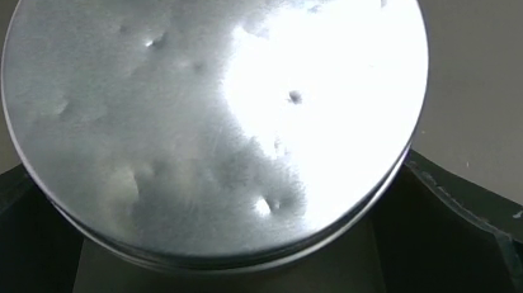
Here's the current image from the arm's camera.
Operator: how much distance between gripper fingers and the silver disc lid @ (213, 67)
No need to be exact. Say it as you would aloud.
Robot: sixty-two millimetres
